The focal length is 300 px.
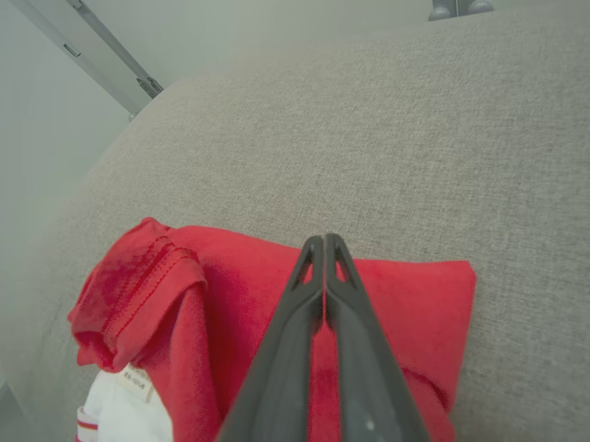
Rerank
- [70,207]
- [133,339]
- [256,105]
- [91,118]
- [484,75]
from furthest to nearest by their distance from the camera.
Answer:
1. [91,118]
2. [70,207]
3. [256,105]
4. [484,75]
5. [133,339]

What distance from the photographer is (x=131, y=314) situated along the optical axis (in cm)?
13.1

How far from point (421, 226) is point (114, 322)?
0.156m

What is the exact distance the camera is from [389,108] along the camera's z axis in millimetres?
224

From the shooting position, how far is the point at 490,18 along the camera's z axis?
0.828ft

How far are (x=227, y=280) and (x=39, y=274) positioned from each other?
36.1 centimetres

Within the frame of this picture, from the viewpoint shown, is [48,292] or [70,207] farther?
[70,207]

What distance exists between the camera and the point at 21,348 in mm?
315

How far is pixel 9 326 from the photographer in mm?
353

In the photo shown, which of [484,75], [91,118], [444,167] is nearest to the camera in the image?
[444,167]

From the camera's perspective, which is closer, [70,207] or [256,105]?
[256,105]

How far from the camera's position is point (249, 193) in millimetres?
245

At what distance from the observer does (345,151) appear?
0.721ft

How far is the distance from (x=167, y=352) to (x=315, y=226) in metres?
0.107

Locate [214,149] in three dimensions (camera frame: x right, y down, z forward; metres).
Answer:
(-0.080, -0.072, 0.309)

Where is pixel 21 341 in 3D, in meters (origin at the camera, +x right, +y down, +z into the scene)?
(-0.288, 0.127, 0.322)

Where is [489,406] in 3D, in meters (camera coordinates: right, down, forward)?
(0.076, 0.073, 0.112)

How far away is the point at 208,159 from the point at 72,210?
0.810 ft

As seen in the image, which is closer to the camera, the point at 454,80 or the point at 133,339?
the point at 133,339

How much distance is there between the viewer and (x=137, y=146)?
1.393ft

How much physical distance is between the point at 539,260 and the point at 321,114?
193 mm

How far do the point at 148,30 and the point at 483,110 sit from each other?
3.444 feet

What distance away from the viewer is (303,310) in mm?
74
